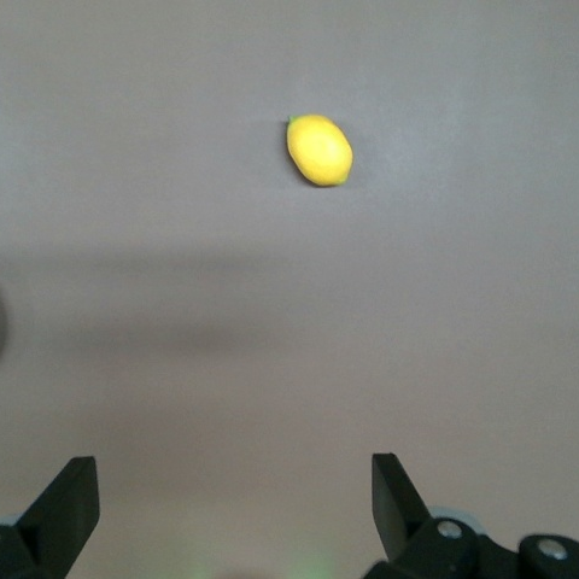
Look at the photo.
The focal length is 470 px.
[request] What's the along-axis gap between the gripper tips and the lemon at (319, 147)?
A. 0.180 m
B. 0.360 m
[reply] B. 0.360 m
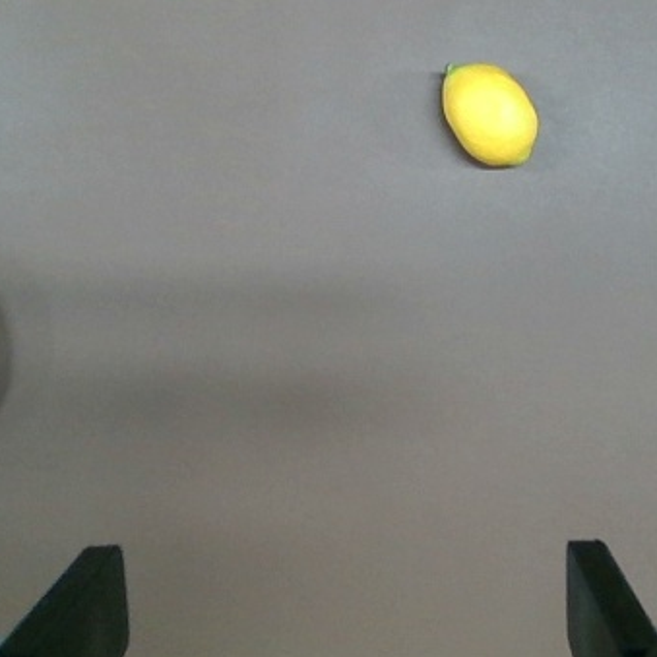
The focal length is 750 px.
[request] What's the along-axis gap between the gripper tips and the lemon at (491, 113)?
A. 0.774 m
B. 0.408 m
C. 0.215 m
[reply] B. 0.408 m
